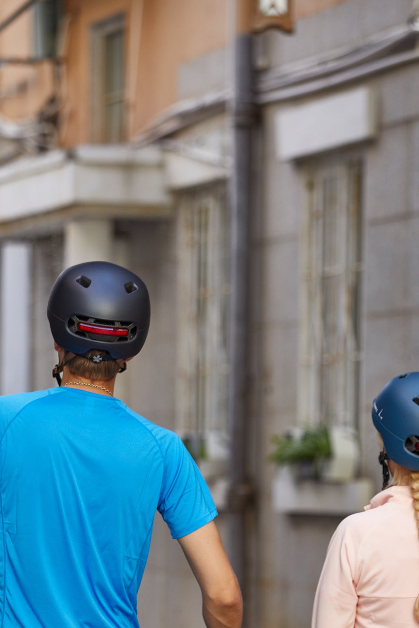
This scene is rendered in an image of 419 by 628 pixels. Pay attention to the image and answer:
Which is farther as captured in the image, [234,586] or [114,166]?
[114,166]

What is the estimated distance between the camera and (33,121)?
27130mm

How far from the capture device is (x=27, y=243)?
28.3 meters

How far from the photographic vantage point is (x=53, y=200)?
23056 millimetres

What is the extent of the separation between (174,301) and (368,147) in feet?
16.5

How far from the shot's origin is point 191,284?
73.5 feet

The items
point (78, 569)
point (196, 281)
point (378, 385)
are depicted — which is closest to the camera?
point (78, 569)

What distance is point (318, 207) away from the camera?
63.3 ft

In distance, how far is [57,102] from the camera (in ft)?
86.5

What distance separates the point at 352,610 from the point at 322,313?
11776 millimetres

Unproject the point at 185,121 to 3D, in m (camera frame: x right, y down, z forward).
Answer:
(-0.18, -1.46, 22.08)

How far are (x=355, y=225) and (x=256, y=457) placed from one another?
2.38 m

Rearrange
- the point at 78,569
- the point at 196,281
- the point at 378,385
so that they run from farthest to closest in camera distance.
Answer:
1. the point at 196,281
2. the point at 378,385
3. the point at 78,569

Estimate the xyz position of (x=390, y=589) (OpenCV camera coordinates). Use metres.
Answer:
(0.46, 0.69, 7.31)

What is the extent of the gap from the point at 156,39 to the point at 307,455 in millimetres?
5913

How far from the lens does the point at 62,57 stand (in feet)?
85.7

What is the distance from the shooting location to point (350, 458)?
705 inches

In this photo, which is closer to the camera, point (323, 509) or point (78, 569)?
point (78, 569)

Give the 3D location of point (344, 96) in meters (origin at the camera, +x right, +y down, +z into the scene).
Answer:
(0.84, -1.35, 18.11)

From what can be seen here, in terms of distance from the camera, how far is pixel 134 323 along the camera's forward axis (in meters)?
7.44

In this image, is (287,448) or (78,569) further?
(287,448)

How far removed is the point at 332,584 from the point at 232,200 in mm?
12987

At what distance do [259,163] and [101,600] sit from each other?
13.5 meters
